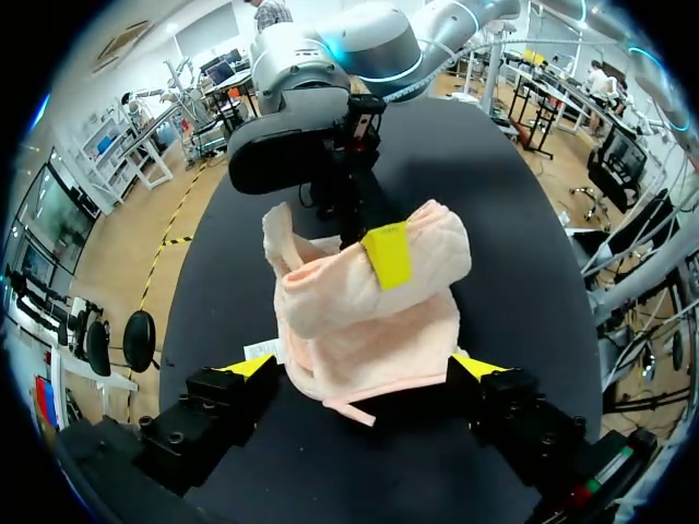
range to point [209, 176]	161.6 cm.
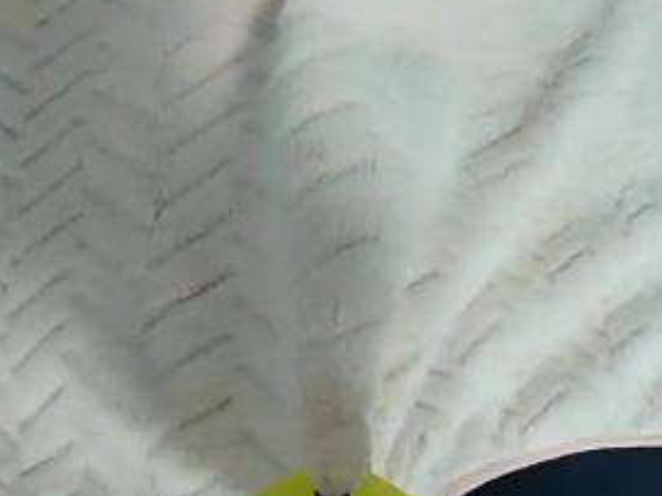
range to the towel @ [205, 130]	15.7 cm.
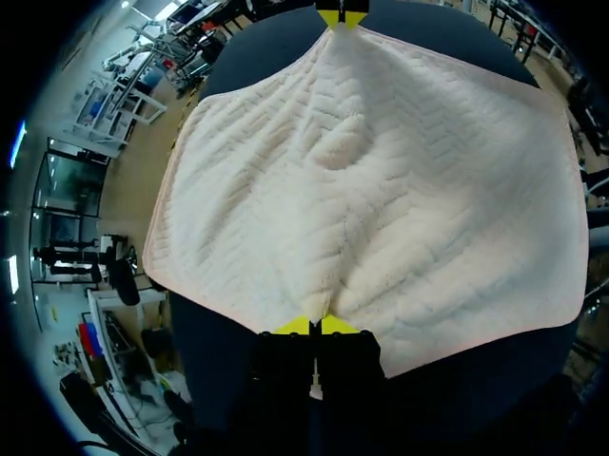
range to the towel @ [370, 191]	14.1 cm.
